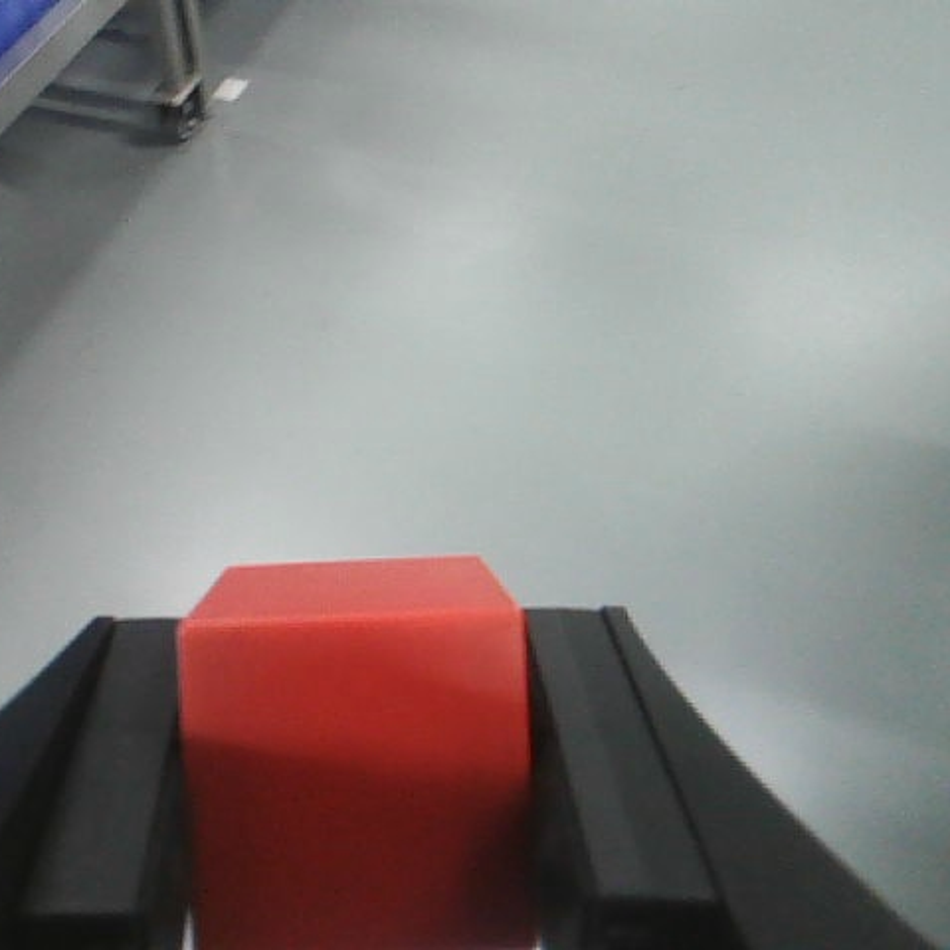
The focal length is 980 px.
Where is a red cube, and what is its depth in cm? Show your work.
Pixel: (353, 693)
Edges: (187, 764), (529, 750)
Apparent span = √((529 - 187)² + (764 - 750)²) = 342 px
Real span ≈ 3.4 cm
Depth = focal length × real span / apparent span = 980 × 3.4 / 342 = 9.7 cm
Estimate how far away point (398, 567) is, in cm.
12.3
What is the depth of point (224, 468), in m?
1.378
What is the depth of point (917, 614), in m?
1.244
